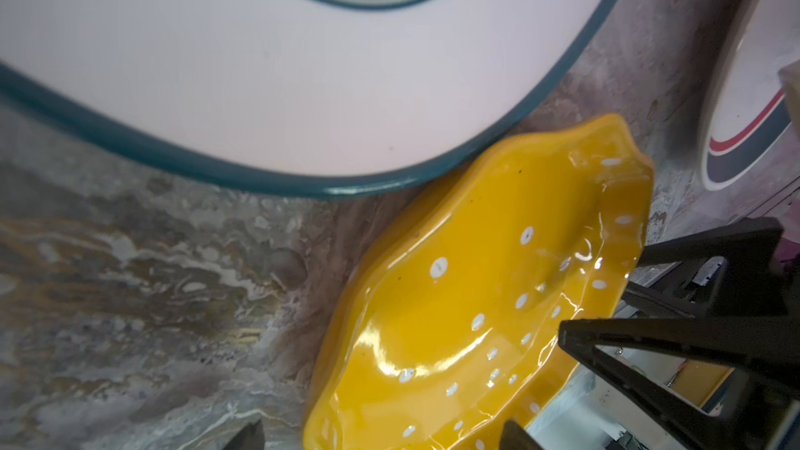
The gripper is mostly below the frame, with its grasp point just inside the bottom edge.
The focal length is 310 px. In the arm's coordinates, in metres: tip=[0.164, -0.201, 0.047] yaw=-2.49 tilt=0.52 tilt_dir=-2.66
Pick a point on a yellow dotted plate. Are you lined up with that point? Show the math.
Yellow dotted plate: pixel (510, 252)
Going straight down, the gripper lands at: (345, 369)
Offset right in the picture ≈ 0.078 m
Offset up in the picture ≈ 0.027 m
Picture right, in the arm's axes = (cos(yaw), sin(yaw)) = (cos(-2.49), sin(-2.49)) = (-0.795, -0.606)
Picture up, in the arm's axes = (-sin(yaw), cos(yaw)) = (0.606, -0.795)
Move = offset right × picture right + offset up × picture up = 0.078 × (-0.795, -0.606) + 0.027 × (0.606, -0.795) = (-0.046, -0.069) m
New position = tip + move = (0.164, -0.201) + (-0.046, -0.069) = (0.118, -0.270) m
Distance to move = √((-0.046)² + (-0.069)²) = 0.083 m
Lined up (within 0.02 m)? 0.083 ≥ 0.02, so no
